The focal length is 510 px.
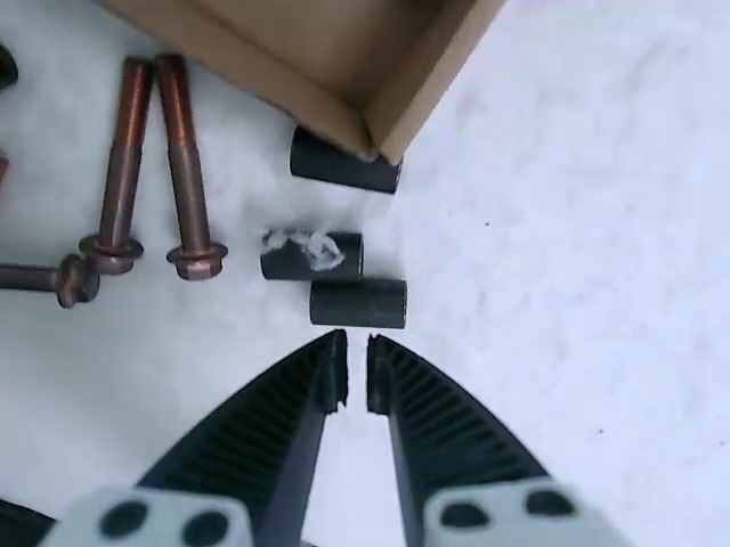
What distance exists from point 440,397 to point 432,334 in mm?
93

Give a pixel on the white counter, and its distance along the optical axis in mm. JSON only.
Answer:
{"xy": [594, 228], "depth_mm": 179}

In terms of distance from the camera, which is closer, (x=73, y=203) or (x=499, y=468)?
(x=499, y=468)

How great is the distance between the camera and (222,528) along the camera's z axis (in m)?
0.073

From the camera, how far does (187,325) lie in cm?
20.1

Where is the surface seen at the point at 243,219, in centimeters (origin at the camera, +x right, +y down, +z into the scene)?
(-4.7, -1.9, 18.2)

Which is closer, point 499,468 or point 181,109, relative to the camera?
point 499,468

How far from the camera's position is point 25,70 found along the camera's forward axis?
161 mm

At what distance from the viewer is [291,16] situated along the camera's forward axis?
0.150 meters

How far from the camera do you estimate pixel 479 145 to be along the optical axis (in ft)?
0.550

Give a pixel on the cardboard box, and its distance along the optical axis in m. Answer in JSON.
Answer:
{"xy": [427, 63], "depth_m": 0.130}

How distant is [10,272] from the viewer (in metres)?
0.177

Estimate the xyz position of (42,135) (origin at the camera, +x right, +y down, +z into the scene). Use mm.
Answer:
(-110, -46, 170)

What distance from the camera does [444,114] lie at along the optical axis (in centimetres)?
16.4

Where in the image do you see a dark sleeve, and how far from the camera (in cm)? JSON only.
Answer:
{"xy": [357, 304], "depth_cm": 17.7}

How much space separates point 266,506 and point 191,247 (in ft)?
0.368

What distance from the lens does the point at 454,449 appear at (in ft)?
0.297

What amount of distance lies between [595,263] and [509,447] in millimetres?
114

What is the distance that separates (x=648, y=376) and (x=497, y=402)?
0.060 m

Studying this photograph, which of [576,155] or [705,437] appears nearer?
[576,155]
